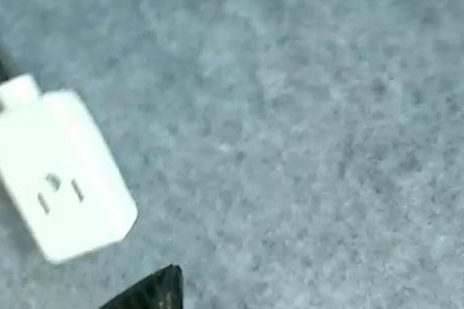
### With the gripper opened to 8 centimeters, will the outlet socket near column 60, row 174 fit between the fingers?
yep

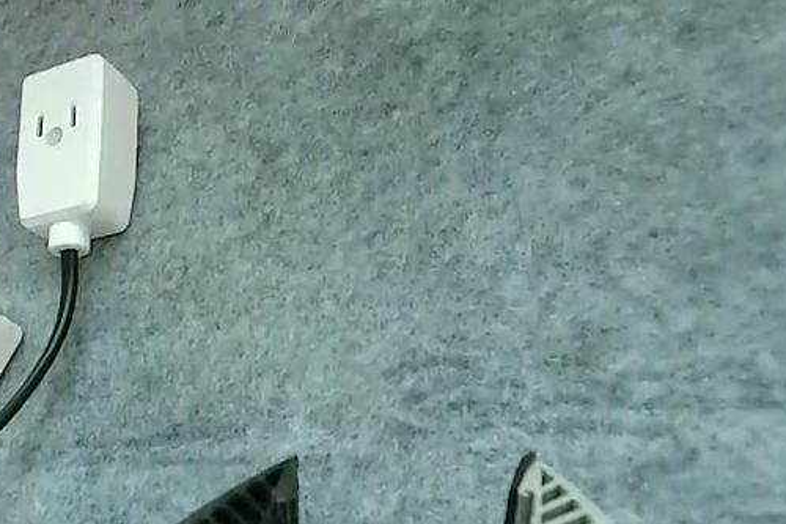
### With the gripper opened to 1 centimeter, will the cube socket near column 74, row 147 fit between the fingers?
nope

